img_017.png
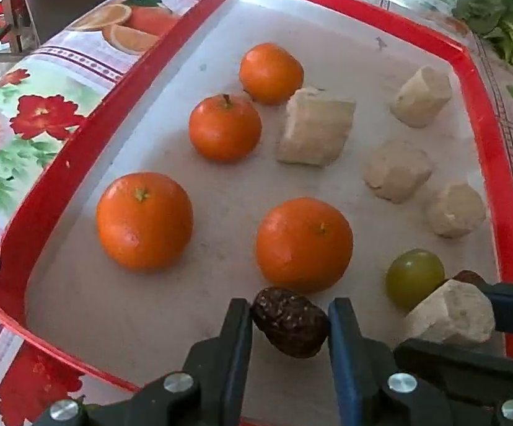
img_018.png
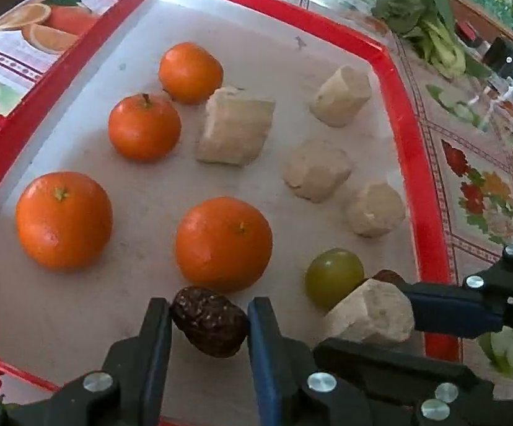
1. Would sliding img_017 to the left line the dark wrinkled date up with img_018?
yes
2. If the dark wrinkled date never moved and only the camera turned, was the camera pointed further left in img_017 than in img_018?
yes
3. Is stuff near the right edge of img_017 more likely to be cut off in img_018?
no
